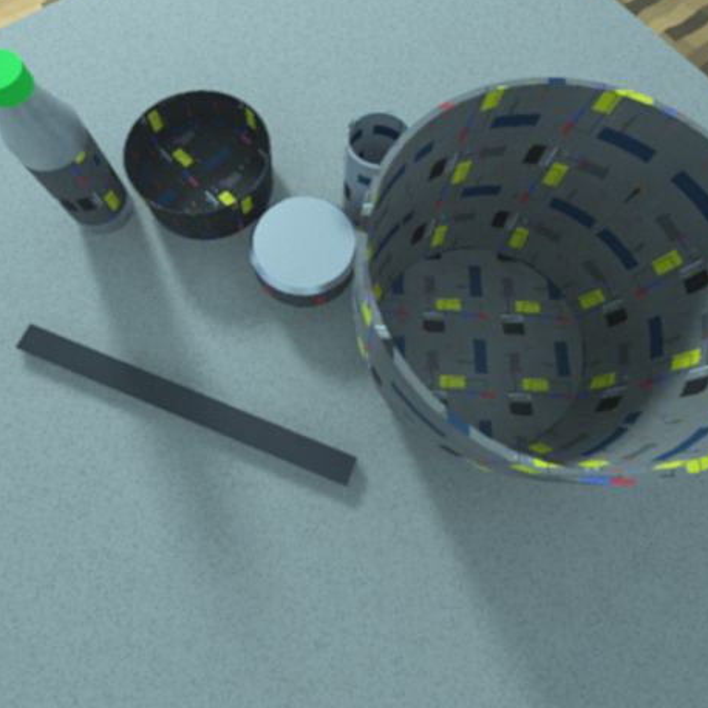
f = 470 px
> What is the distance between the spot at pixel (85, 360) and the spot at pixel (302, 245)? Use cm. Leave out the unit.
18.6
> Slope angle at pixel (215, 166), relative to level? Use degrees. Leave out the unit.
0
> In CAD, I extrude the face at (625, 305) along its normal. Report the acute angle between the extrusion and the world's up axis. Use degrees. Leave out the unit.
78
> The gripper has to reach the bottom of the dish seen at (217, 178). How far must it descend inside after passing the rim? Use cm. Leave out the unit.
3.7
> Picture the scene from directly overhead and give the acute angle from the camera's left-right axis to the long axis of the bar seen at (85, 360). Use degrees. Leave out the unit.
21
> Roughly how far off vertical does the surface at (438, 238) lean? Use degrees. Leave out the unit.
17
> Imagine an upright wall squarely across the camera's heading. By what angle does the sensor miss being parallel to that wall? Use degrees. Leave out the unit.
74
